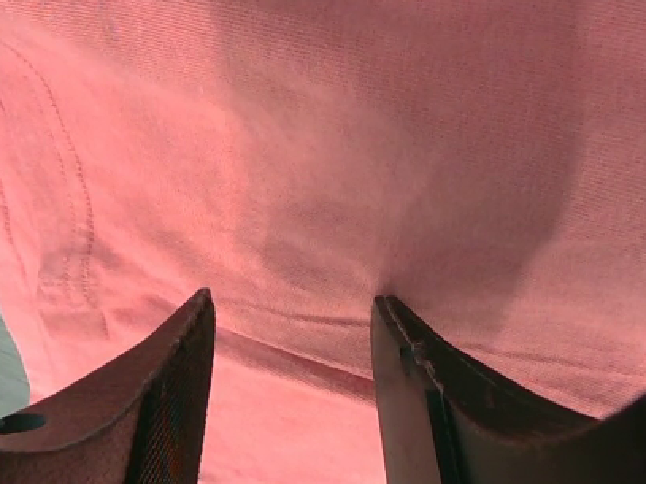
Input: How far apart are the jaw tips and the pink cloth at <537, 132>? [m] Format: JSON
Output: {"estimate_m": 0.069}
